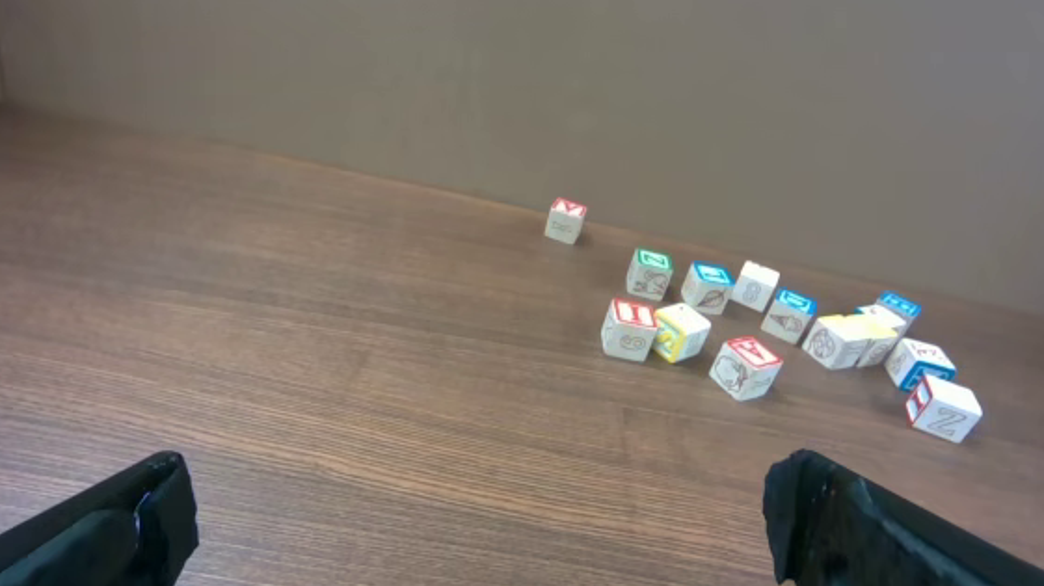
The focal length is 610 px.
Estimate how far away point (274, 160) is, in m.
0.617
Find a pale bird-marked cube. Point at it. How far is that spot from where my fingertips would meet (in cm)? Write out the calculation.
Where the fingertips would meet: pixel (486, 483), depth ≈ 9.5 cm
Pale bird-marked cube: pixel (942, 400), depth ≈ 40.9 cm
Ahead = object depth - fingertip depth = 40.9 - 9.5 = 31.4 cm
Right of the fingertips ≈ 30.9 cm
Down from the fingertips ≈ 5.6 cm
Total distance = √(ahead² + right² + down²) = √(31.4² + 30.9² + 5.6²) = 44.4 cm
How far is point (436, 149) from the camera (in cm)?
61.6
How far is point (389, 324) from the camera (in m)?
0.415
